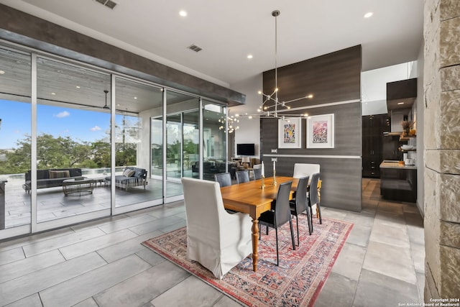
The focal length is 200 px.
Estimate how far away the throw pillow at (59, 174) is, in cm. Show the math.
Edges: (48, 174), (69, 174)
True span ~ 35.5 cm
Span in pixels = 69 - 48 = 21 px
Distance = focal length * true span / span in pixels = 200 * 35.5 / 21 = 338.1 cm
